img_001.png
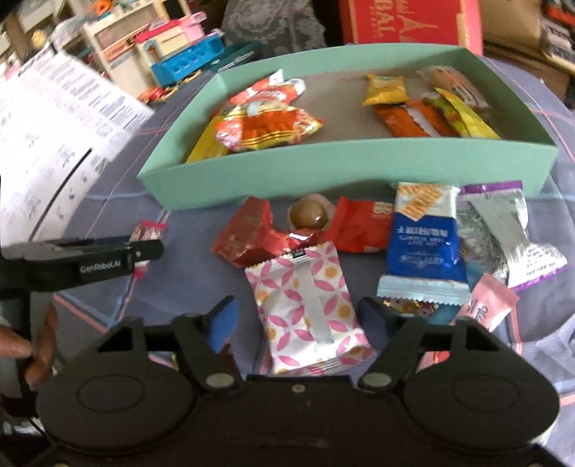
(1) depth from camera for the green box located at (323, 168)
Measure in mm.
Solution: About 196 mm.
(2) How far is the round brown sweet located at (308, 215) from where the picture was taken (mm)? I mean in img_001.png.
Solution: About 205 mm.
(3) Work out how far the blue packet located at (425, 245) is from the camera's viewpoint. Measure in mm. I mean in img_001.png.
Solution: About 145 mm.
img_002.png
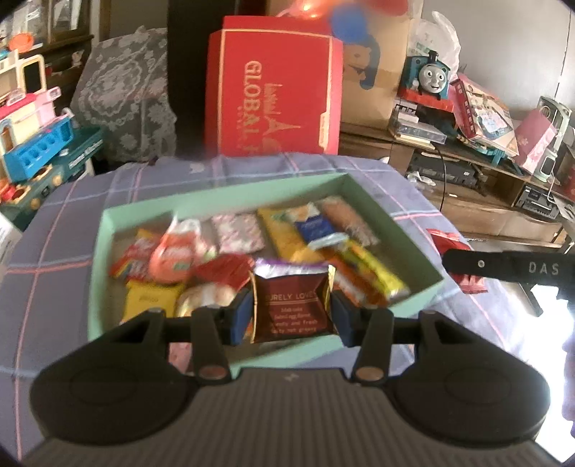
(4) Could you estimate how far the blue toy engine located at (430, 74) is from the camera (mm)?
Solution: About 625 mm.
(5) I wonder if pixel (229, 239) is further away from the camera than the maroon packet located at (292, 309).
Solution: Yes.
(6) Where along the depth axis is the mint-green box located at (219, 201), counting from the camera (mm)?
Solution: About 371 mm.
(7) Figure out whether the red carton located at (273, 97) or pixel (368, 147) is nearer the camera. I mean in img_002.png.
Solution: The red carton located at (273, 97).
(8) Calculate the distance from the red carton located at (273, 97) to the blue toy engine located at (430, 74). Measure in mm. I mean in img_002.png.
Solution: About 487 mm.
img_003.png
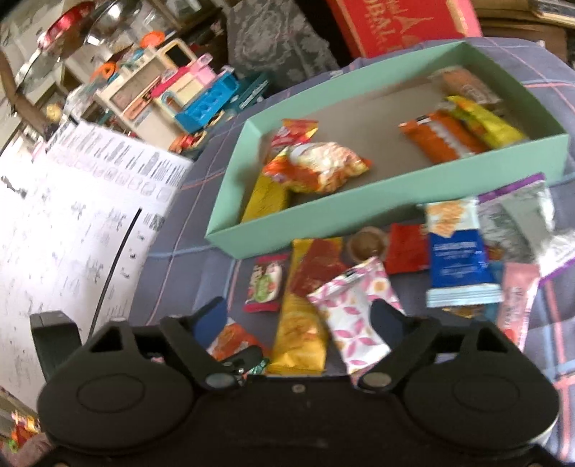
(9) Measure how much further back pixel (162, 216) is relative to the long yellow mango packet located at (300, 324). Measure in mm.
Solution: About 369 mm.
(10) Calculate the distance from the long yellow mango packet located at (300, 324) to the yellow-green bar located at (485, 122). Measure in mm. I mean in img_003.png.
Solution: About 248 mm.
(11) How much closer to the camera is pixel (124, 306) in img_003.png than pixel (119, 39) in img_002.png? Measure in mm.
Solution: 260 mm.
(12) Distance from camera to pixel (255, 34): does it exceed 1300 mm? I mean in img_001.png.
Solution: No.
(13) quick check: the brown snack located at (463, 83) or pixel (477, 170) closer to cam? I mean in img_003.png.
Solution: Pixel (477, 170).
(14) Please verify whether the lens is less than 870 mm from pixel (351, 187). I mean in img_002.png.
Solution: Yes.
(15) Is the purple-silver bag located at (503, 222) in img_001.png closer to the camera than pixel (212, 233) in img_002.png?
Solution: Yes.
